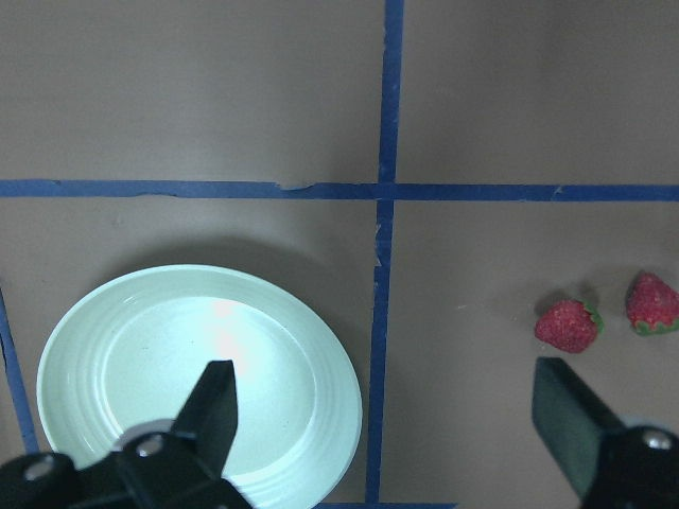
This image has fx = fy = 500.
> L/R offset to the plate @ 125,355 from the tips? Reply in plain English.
The TCP must translate sideways to align with the plate @ 125,355, by 15.3 centimeters left.
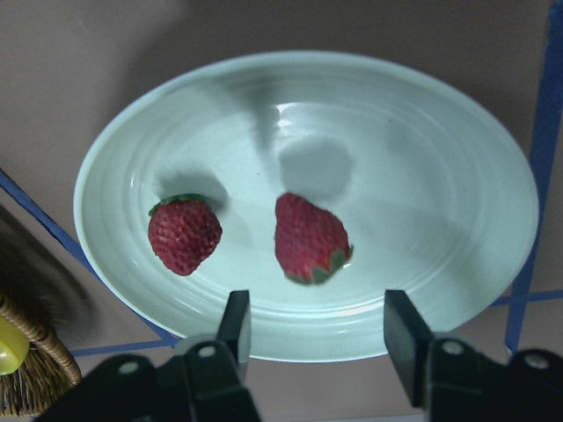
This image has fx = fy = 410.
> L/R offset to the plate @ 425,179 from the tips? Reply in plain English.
The TCP must translate sideways to align with the plate @ 425,179, by 4.5 centimeters right.
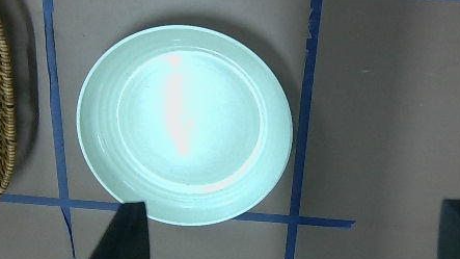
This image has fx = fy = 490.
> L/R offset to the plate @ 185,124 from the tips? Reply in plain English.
The TCP must translate sideways to align with the plate @ 185,124, by 8.6 centimeters left.
